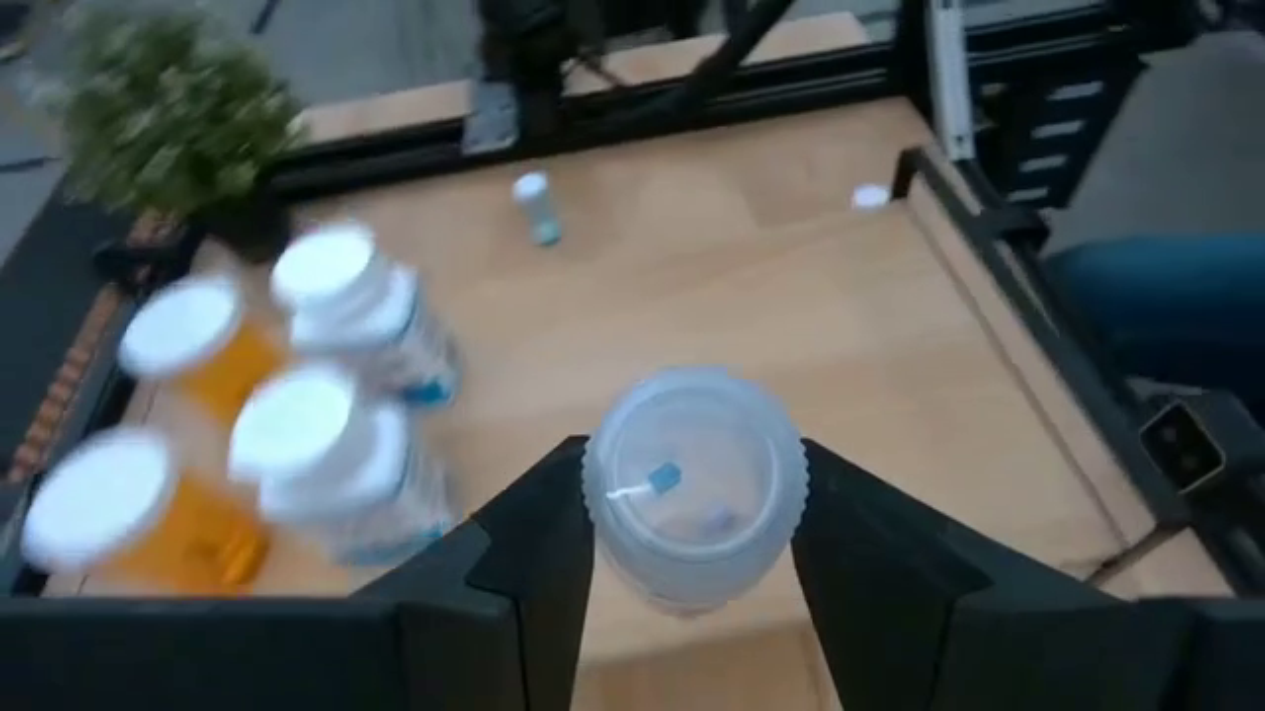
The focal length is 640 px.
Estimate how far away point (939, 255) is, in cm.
30.9
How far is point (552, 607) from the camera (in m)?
0.07
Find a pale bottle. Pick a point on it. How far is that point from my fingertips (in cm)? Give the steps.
Where the fingertips would meet: pixel (697, 474), depth ~ 11.0 cm
Pale bottle: pixel (690, 492), depth ~ 9.0 cm
Forward = object depth - fingertip depth = 9.0 - 11.0 = -2.0 cm
Right of the fingertips ~ -0.3 cm
Down from the fingertips ~ -0.1 cm
Straight-line distance = sqrt(forward**2 + right**2 + down**2) = sqrt((-2.0)**2 + (-0.3)**2 + (-0.1)**2) = 2.0 cm
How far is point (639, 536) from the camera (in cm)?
8.7
